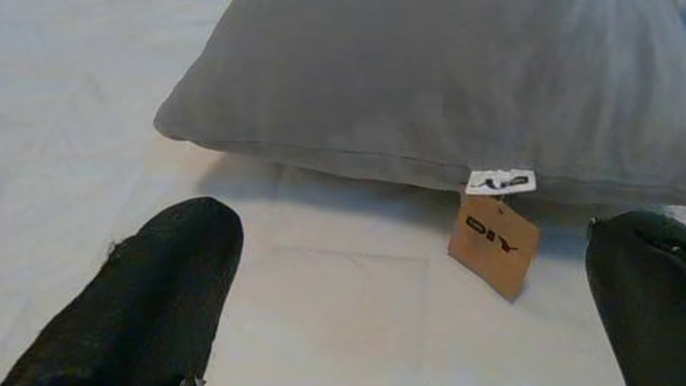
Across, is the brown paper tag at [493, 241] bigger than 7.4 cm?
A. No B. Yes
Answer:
A
